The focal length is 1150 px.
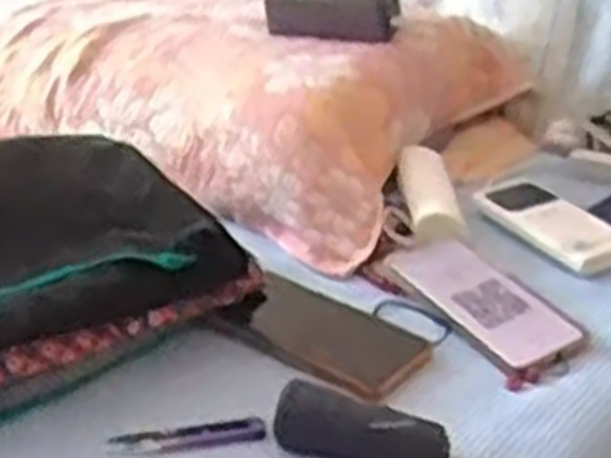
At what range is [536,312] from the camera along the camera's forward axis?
2.874ft

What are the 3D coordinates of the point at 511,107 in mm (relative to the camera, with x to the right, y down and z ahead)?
(222, -131, 1237)

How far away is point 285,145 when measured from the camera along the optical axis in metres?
0.987

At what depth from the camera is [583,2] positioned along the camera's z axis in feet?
3.816

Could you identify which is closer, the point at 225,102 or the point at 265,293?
the point at 265,293

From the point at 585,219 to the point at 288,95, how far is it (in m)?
0.280

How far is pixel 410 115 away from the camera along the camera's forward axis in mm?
1104

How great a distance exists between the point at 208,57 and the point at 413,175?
23.4 cm

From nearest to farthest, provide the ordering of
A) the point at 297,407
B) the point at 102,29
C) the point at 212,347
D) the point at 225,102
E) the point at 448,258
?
the point at 297,407 < the point at 212,347 < the point at 448,258 < the point at 225,102 < the point at 102,29

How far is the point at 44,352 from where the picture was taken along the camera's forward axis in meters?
0.756

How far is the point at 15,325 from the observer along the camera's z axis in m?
0.727

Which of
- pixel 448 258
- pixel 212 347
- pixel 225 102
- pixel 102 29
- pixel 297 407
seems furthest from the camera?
pixel 102 29

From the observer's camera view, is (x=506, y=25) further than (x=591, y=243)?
Yes

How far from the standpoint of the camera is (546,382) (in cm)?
81.1

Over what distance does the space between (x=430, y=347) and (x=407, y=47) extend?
0.380m

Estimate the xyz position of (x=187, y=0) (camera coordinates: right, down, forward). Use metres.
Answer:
(-0.128, -0.248, 1.244)

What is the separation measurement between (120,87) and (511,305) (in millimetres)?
445

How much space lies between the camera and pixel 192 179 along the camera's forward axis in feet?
3.392

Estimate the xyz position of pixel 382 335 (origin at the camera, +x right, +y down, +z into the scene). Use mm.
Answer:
(57, 79, 858)

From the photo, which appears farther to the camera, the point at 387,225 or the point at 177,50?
the point at 177,50

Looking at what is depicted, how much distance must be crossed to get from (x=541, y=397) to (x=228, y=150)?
14.36 inches

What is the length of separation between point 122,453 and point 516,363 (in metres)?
0.290

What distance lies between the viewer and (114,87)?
3.613 ft
